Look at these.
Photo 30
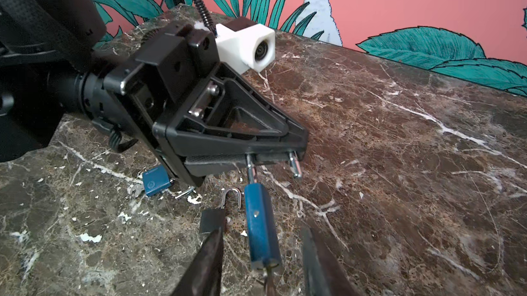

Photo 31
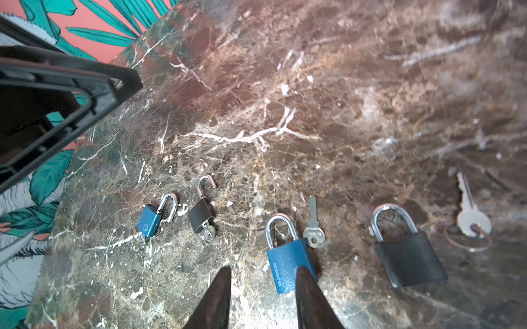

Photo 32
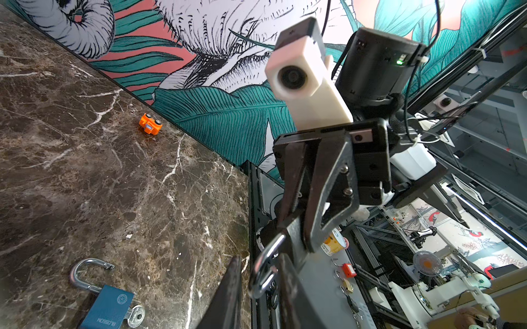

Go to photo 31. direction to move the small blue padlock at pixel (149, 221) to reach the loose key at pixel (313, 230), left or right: right
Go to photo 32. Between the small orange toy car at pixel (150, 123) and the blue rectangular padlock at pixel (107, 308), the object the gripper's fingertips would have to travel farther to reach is the small orange toy car.
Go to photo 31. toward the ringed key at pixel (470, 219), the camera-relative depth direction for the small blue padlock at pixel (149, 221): closer
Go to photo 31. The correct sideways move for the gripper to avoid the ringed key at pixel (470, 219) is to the left.
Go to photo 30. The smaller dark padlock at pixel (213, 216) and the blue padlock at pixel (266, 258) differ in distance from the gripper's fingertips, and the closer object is the blue padlock.
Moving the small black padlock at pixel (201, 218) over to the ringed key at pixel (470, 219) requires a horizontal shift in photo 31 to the right.
